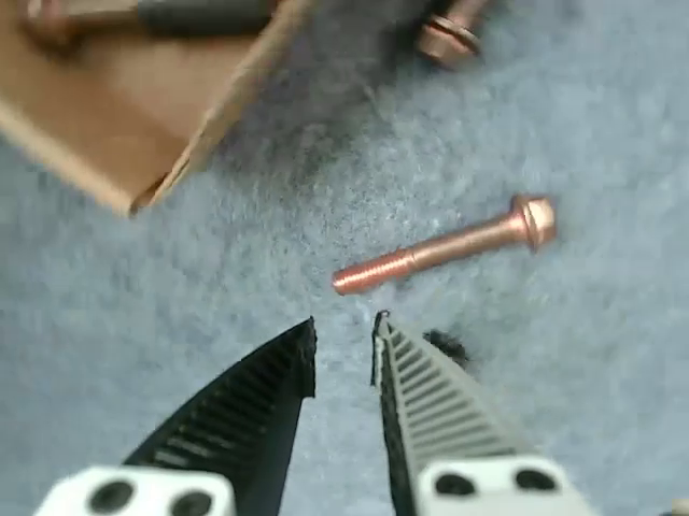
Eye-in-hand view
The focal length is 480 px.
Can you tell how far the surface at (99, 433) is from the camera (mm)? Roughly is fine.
210 mm
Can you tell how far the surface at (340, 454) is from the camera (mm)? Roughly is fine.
209 mm
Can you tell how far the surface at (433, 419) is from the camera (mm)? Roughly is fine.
92 mm
